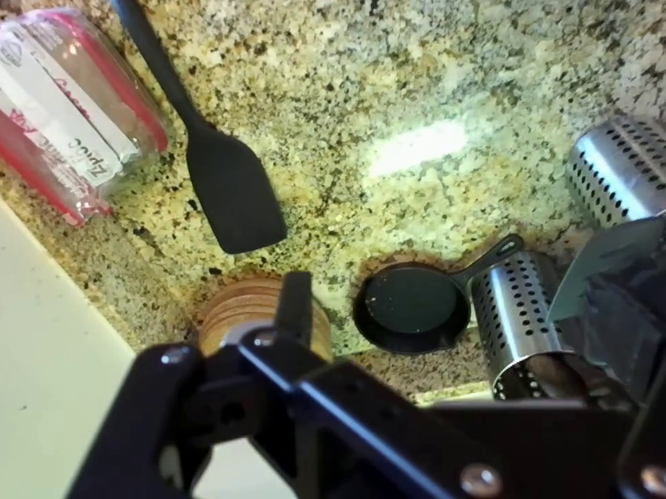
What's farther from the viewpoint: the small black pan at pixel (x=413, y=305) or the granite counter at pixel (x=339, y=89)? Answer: the small black pan
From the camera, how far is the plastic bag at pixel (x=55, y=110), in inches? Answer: 20.7 in
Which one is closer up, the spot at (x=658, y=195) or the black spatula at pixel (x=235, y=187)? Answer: the spot at (x=658, y=195)
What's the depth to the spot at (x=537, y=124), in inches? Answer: 22.0 in
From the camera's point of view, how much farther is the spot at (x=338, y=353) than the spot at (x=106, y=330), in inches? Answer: 5.6 in
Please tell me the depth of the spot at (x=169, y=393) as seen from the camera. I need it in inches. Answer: 3.8 in
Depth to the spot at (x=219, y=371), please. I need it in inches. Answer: 4.5 in
